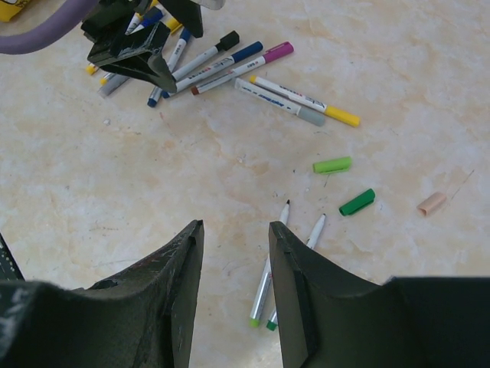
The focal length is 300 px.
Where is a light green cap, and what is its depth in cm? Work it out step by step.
Position in the image: (333, 164)
Edges: (312, 169), (352, 162)
Apparent size = sqrt((352 - 312)^2 + (169 - 162)^2) = 41 px
True size: about 4.5 cm
Depth = focal length * true size / apparent size = 300 * 4.5 / 41 = 32.9 cm
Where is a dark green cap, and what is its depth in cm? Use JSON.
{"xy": [357, 201], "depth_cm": 32.4}
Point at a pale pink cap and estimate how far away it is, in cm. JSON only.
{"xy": [432, 202], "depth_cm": 32.3}
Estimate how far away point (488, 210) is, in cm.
32.7
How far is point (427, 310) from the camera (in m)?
0.033
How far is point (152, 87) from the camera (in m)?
0.377
